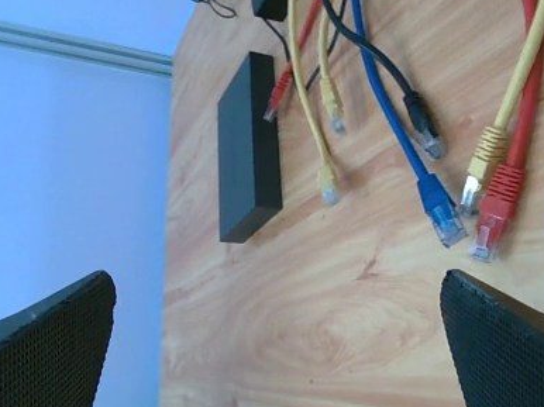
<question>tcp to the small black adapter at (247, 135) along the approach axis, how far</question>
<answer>~0.279 metres.</answer>
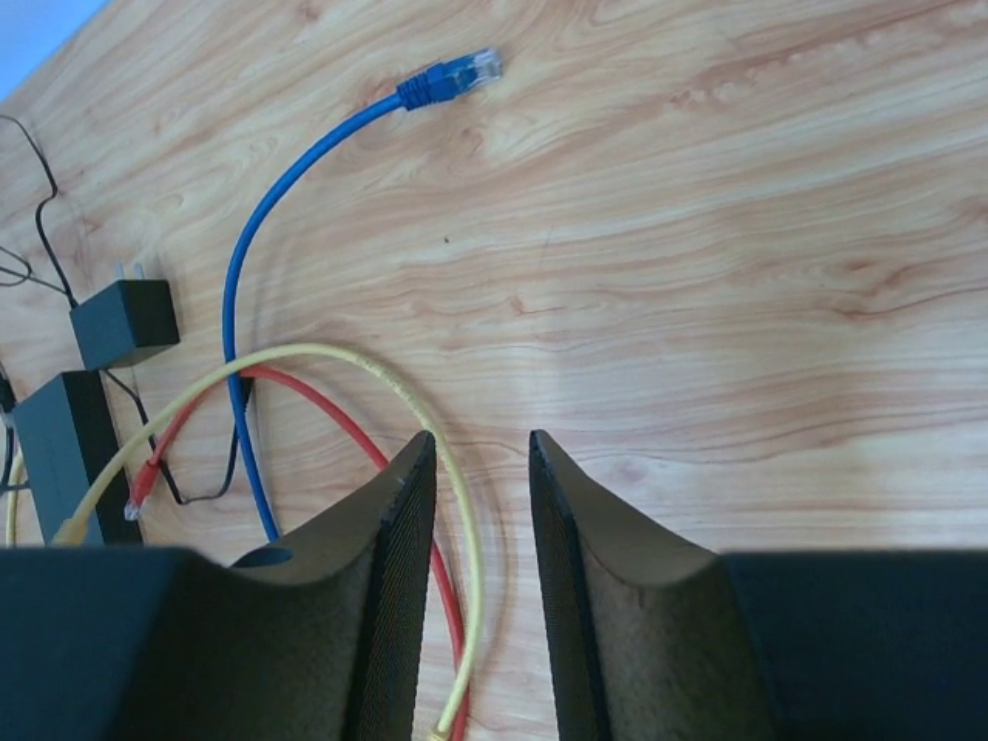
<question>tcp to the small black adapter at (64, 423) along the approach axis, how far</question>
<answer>~0.168 metres.</answer>
